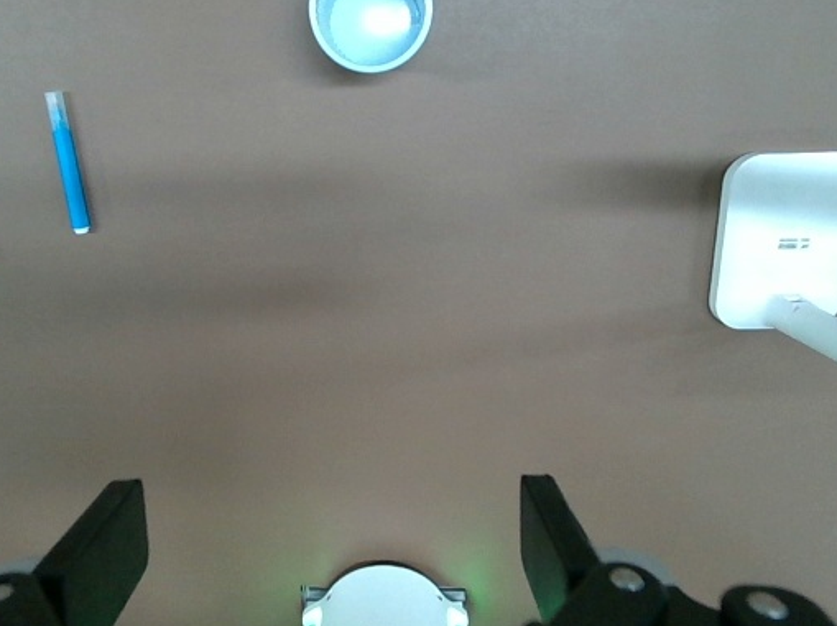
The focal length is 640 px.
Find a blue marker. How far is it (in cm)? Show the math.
Position in the image: (55, 101)
Endpoints: (54, 92), (82, 234)
Size in the image = sqrt((82 - 54)^2 + (234 - 92)^2) = 145 px
Physical size ≈ 13.2 cm
Depth = focal length * physical size / size in the image = 640 * 13.2 / 145 = 58.3 cm
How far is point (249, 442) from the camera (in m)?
0.674
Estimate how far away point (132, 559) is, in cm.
14.1
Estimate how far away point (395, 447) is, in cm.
67.0
